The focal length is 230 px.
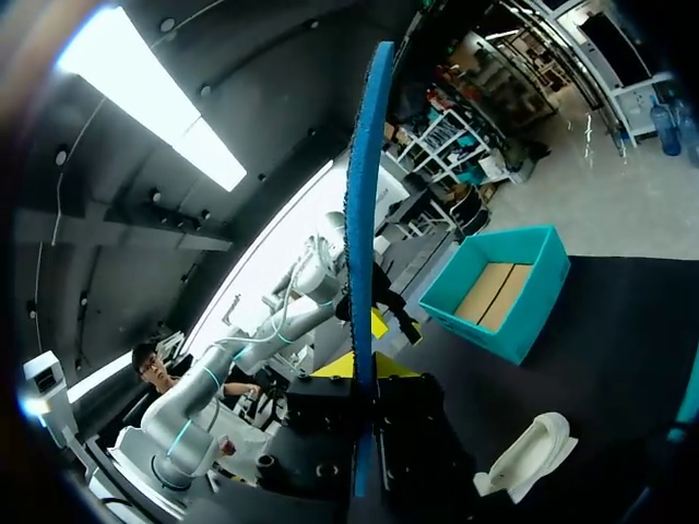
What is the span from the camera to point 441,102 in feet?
7.703

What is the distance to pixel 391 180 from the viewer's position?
4935 millimetres

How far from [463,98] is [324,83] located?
2411 millimetres

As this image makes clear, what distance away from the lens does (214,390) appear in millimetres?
471

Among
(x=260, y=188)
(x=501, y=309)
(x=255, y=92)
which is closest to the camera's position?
(x=501, y=309)

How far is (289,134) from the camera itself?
12.345ft

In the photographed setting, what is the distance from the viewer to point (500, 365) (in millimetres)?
438

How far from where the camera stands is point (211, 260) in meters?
4.308

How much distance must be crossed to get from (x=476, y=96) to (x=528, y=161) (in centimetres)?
112.2

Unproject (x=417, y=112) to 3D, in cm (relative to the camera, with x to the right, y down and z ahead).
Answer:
(75.1, -228.5, 275.6)

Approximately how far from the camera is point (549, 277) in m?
0.394

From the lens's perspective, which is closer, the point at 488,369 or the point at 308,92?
the point at 488,369

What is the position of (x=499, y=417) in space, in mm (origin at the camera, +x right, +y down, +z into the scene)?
(270, 303, 335)

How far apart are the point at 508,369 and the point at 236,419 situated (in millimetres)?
1388

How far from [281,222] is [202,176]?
7.403 ft

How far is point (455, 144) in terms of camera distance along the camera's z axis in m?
3.088

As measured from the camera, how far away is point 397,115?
3.022 m

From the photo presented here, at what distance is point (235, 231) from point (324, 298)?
4.809 meters

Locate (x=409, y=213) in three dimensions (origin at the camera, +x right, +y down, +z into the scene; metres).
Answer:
(0.634, -0.824, 3.332)

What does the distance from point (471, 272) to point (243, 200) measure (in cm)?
485.0

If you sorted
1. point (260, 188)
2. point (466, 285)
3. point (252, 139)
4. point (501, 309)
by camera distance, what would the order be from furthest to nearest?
point (260, 188) → point (252, 139) → point (466, 285) → point (501, 309)
